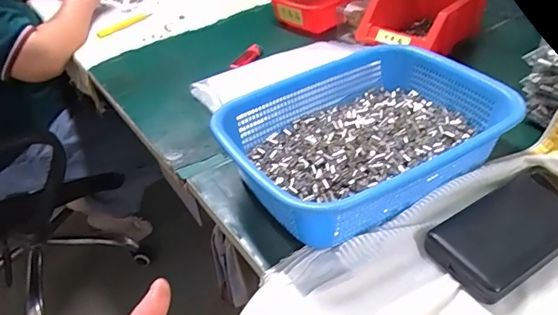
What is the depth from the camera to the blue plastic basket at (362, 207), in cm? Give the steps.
Edges: (257, 199), (504, 83)
Actual size parallel to the image plane ~ 29.3 cm
Apparent size = sqrt((504 - 257)**2 + (199 - 83)**2) = 273 px
Focal length ~ 440 px
Distance from the camera = focal length * actual size / apparent size = 440 * 29.3 / 273 = 47.2 cm
